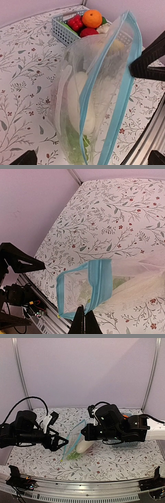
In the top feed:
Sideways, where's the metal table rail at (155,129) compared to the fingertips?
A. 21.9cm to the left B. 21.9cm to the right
B

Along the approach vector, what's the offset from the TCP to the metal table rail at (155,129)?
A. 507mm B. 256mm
B

